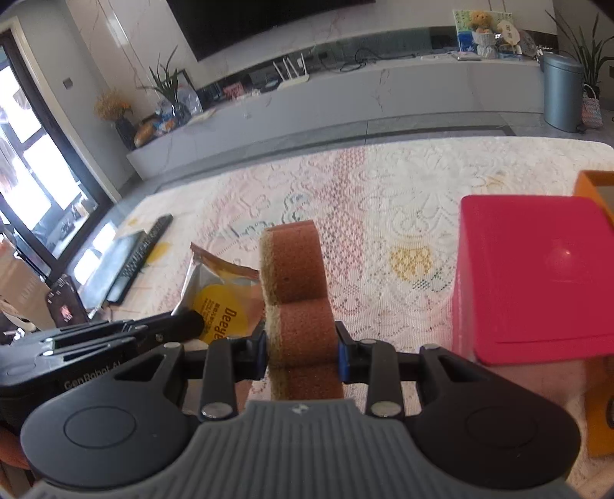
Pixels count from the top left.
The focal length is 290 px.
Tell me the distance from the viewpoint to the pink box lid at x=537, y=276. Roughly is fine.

Depth: 11 centimeters.

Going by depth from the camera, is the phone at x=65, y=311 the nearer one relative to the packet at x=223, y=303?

No

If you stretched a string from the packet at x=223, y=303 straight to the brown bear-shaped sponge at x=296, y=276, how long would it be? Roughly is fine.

The distance is about 9 centimeters.

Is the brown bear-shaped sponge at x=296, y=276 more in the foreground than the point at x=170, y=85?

Yes

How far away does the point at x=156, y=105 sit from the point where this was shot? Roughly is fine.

The point at x=156, y=105 sits about 190 centimeters away.

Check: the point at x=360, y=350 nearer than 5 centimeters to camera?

No

